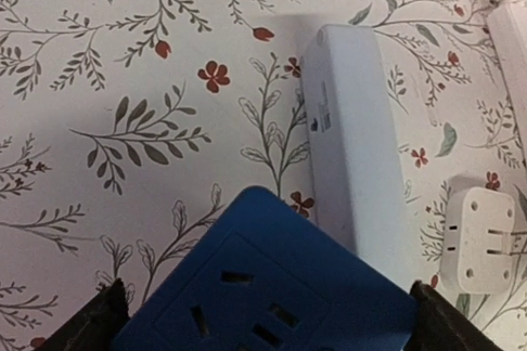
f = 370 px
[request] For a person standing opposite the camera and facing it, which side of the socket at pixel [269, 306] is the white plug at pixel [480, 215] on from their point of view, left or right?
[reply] left
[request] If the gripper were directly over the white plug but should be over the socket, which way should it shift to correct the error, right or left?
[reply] left
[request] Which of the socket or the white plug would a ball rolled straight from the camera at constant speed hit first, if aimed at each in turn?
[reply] the socket
